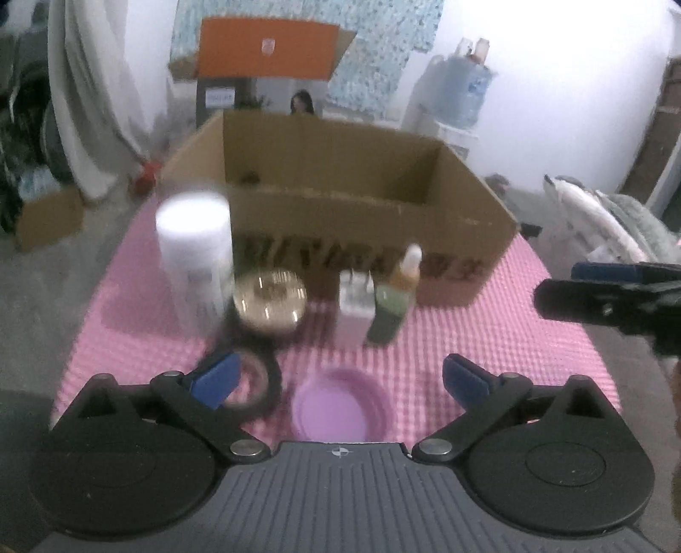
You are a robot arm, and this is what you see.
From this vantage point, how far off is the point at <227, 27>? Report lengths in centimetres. Its depth is about 66.5 centimetres.
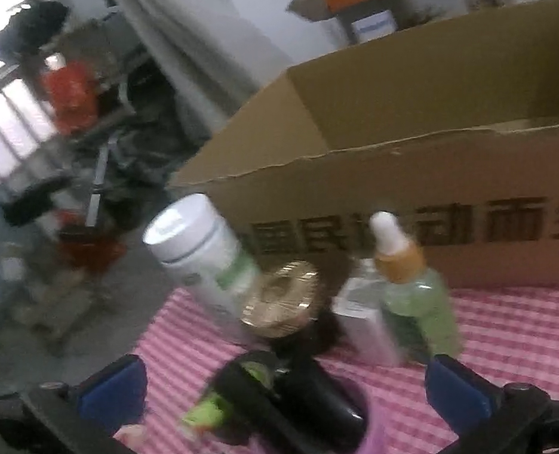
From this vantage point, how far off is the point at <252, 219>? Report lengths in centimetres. Its depth is about 29.3 centimetres.
